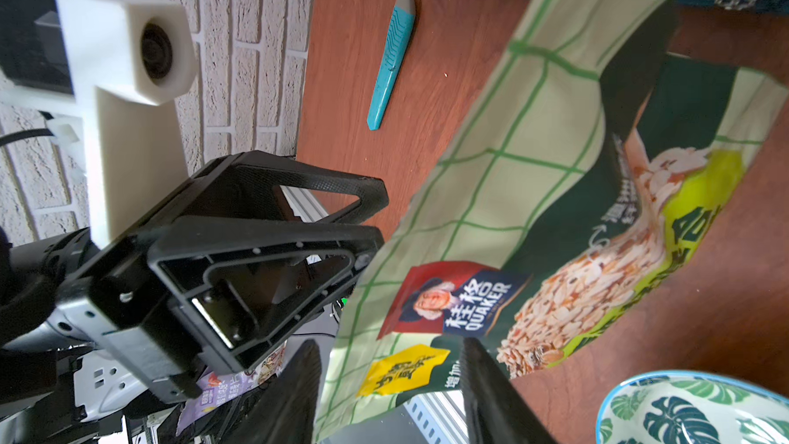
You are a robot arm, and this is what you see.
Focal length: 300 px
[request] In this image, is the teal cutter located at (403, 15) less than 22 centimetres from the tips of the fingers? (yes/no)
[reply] No
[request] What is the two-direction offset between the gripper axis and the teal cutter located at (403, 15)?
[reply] Right 0.9 centimetres; up 10.2 centimetres
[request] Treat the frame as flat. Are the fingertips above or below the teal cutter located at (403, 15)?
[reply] Below
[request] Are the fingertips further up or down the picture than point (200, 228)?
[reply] Down
